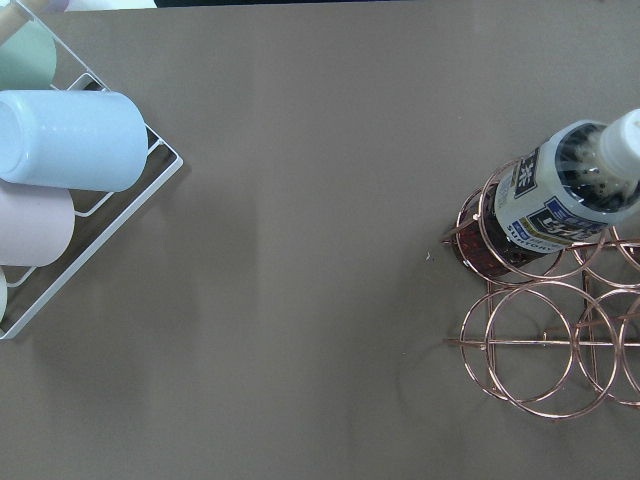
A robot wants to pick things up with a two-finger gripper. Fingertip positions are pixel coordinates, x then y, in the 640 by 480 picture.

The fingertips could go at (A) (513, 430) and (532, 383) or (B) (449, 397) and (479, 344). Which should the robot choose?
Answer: A

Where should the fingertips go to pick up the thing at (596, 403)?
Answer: [[518, 422], [530, 393]]

